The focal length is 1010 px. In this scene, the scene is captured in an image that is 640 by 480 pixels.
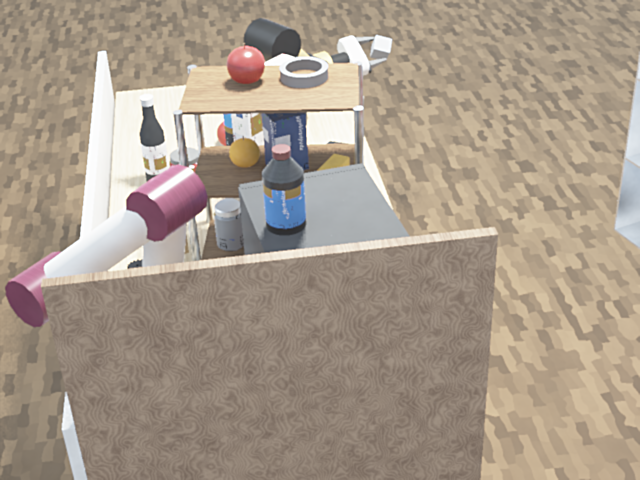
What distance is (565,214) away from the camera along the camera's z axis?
3412 mm

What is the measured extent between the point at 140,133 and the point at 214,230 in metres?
0.316

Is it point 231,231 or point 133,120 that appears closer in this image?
point 231,231

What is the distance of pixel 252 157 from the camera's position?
6.863 ft

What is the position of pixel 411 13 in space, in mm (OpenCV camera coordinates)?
(452, -1119, 4971)

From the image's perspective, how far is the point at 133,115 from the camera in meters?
2.783

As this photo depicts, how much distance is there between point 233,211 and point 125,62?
105.37 inches

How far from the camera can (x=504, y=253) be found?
3.236 meters

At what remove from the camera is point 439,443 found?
68.36 inches

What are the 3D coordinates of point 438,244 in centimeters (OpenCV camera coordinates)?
(17.7, 0.7, 150.2)

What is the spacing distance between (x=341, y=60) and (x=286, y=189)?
1.210 metres

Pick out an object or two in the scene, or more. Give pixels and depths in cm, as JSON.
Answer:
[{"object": "bottle", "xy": [284, 193], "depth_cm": 166.2}, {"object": "cube", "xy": [380, 47], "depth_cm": 283.0}]

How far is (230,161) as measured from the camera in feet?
7.044

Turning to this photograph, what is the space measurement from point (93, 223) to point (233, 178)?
1.040ft

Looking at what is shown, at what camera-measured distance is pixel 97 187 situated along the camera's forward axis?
2.277 metres

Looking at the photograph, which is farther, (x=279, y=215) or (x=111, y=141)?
(x=111, y=141)

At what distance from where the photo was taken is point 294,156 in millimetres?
2075

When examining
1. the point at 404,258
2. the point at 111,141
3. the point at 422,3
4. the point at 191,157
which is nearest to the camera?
the point at 404,258
